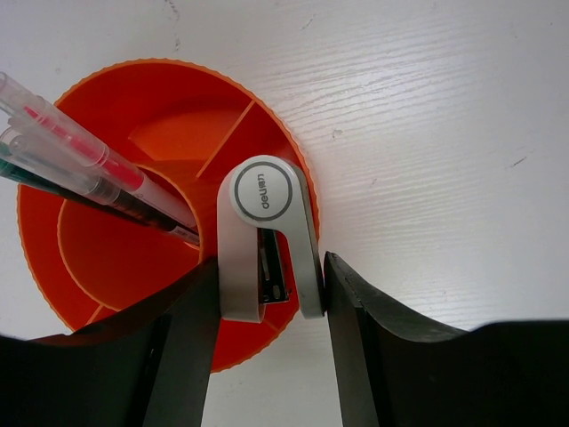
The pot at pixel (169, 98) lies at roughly 0.194m from the camera.
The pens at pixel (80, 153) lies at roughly 0.105m from the camera.
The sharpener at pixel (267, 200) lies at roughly 0.121m from the camera.
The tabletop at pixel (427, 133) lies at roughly 0.226m from the camera.
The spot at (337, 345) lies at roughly 0.112m from the camera.
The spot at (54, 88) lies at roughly 0.260m from the camera.
